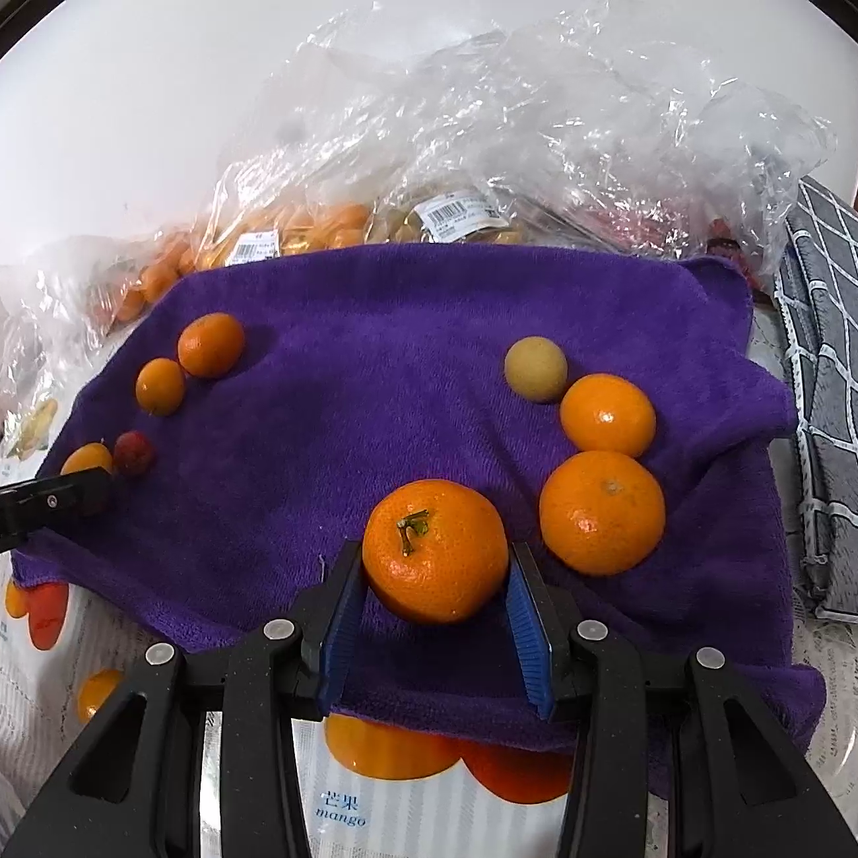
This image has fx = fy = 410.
Would 'it's to the left of the smaller orange near (x=607, y=415)' be a correct hint for locating the round mandarin near (x=435, y=552) in this photo?
yes

Is there more horizontal room between the large mandarin near (x=603, y=512) and the right edge of the photo than between it and the left edge?
no

If the photo is trimmed a little at a time from the top, which of the pale yellow-green fruit near (x=535, y=367) or the large mandarin near (x=603, y=512) gets cut off first?
the pale yellow-green fruit

The arm sets a ruler down so it separates the round mandarin near (x=435, y=552) from the smaller orange near (x=607, y=415). Which side of the ruler is the smaller orange near (x=607, y=415) on in the image, left or right?
right

Turning the photo upside down by spinning it 180 degrees, on which side would the large mandarin near (x=603, y=512) appear, right or left?
left

